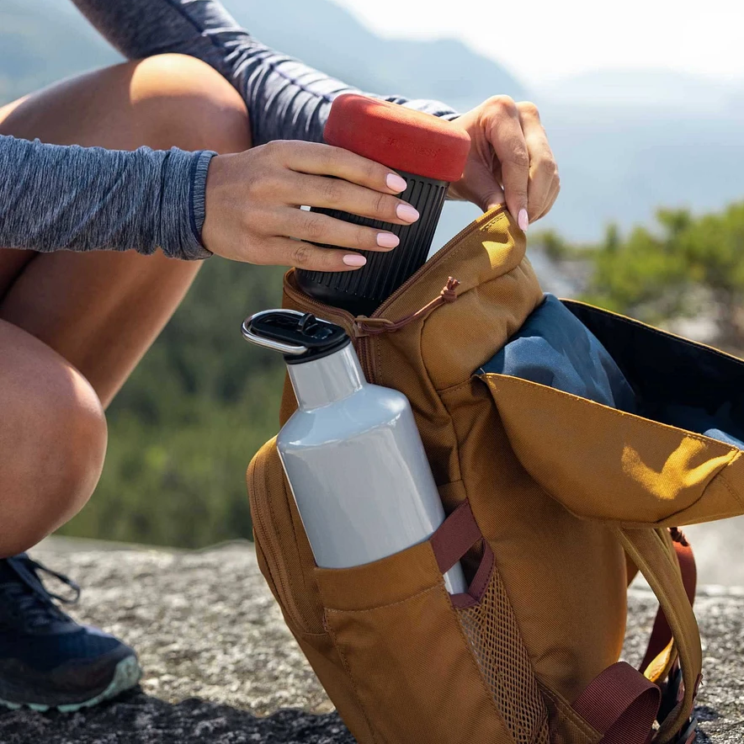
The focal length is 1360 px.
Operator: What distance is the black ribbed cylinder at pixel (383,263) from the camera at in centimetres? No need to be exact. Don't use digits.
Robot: eighty-eight centimetres
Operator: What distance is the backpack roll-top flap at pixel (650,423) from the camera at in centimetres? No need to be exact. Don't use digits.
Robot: eighty-five centimetres
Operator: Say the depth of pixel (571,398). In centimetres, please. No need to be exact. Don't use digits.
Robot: eighty-four centimetres
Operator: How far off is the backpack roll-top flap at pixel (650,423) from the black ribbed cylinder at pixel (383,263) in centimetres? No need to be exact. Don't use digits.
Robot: twenty centimetres
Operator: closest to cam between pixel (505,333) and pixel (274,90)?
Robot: pixel (505,333)
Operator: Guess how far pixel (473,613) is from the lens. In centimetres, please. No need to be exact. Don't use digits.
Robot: eighty-six centimetres
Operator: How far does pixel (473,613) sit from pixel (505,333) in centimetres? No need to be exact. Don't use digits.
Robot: eighteen centimetres
